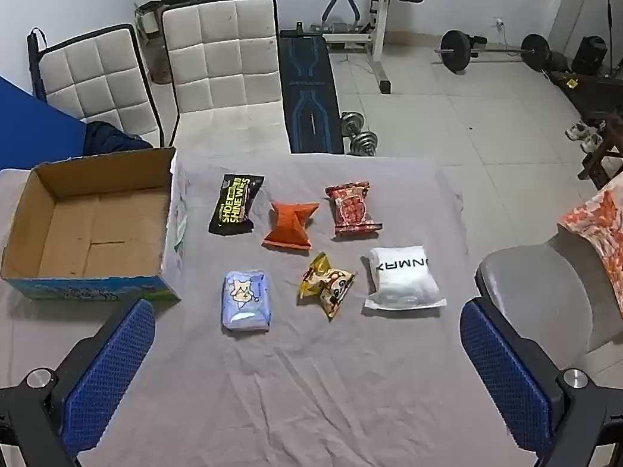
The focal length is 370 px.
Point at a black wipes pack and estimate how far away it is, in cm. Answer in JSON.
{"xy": [235, 201], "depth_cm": 67.8}
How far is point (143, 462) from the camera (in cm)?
39.3
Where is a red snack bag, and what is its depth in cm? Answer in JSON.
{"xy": [351, 209], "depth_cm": 66.4}
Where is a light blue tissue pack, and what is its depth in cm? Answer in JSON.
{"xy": [246, 300], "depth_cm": 55.5}
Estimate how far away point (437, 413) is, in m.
0.460
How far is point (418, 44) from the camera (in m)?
2.486
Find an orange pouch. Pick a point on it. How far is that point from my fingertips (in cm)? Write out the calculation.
Where the fingertips would meet: at (311, 293), depth ~ 12.9 cm
Orange pouch: at (290, 226), depth ~ 62.2 cm
Forward = object depth - fingertip depth = 62.2 - 12.9 = 49.3 cm
Right of the fingertips ~ -3.2 cm
Down from the fingertips ~ 2.2 cm
Distance = sqrt(forward**2 + right**2 + down**2) = sqrt(49.3**2 + (-3.2)**2 + 2.2**2) = 49.5 cm
